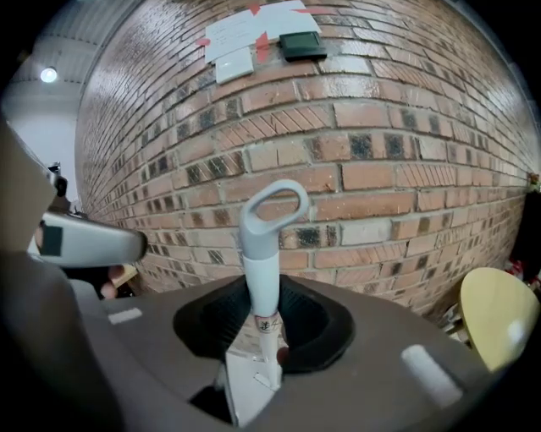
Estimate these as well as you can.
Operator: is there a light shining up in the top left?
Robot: yes, there's a bright round light up there.
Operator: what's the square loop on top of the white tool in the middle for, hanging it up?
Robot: the loop is rounded, not square, and its use isn't shown
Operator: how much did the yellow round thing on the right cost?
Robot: can't tell from the photo
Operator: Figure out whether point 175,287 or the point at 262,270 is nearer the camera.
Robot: the point at 262,270
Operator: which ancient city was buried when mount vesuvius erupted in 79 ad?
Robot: pompeii, along with herculaneum
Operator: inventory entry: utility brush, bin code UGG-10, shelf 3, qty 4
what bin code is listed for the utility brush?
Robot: UGG-10
